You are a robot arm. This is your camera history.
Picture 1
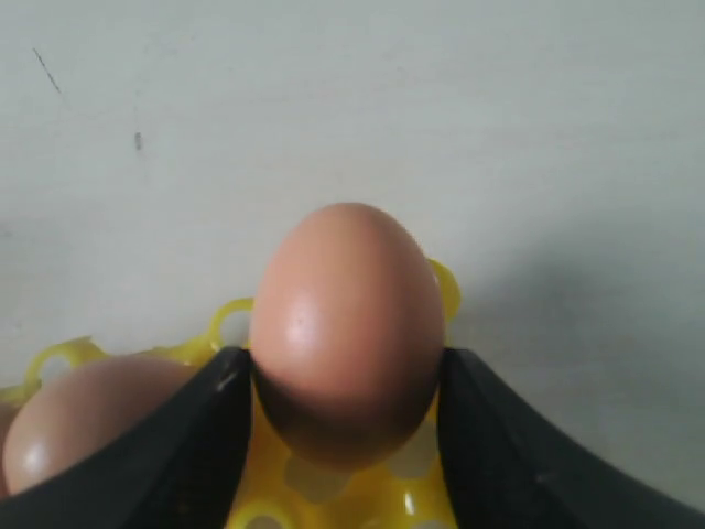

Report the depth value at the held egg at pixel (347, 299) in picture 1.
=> 102 mm.
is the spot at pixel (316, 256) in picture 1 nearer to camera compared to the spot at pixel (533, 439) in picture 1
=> No.
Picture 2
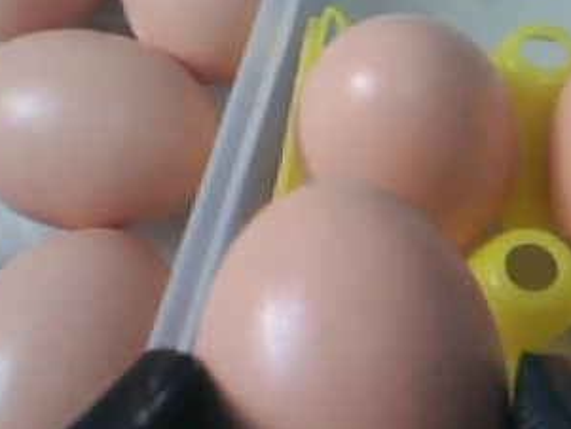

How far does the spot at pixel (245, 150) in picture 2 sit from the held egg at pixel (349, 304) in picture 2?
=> 63 mm.
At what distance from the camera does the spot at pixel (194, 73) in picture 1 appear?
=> 218 mm.
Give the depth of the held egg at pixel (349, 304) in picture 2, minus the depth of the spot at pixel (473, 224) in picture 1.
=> -77 mm.
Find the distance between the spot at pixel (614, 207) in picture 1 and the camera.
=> 181 mm.
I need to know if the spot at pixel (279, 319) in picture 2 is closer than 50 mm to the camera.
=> No.
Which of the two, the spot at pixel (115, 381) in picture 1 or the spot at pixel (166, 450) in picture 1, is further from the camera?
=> The spot at pixel (115, 381) in picture 1.
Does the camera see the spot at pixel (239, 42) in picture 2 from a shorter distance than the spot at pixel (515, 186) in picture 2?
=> No.
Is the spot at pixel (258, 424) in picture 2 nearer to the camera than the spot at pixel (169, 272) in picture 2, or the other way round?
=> The spot at pixel (258, 424) in picture 2.
